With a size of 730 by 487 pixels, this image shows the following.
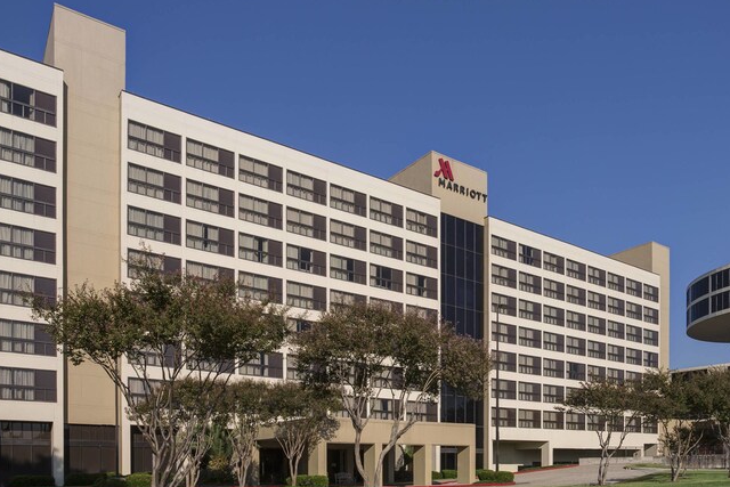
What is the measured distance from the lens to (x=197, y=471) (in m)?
46.3

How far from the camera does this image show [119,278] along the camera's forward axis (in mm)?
61000

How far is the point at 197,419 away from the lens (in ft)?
115

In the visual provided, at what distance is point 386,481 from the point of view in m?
64.8

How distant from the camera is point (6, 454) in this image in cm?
5556

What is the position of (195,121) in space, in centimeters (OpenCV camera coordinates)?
(-1366, -992, 6767)

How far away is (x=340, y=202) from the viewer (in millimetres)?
77563

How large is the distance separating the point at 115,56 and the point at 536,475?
5323cm

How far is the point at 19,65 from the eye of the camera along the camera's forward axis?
58.9 meters

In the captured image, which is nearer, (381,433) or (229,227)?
(381,433)

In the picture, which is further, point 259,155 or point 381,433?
point 259,155

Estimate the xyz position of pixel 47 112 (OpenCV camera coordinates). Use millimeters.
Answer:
(-22350, -9316, 59778)

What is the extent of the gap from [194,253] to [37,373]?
14.3 m

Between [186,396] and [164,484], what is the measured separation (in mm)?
11848

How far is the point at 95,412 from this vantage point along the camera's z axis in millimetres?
59922

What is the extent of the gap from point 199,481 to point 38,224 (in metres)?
20.6

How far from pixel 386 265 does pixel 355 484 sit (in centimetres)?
2423

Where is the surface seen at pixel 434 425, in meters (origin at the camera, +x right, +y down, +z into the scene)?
(5.10, 13.35, 60.97)

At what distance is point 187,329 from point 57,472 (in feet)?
109

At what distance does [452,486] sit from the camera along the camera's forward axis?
56758mm

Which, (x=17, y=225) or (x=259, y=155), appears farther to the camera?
(x=259, y=155)
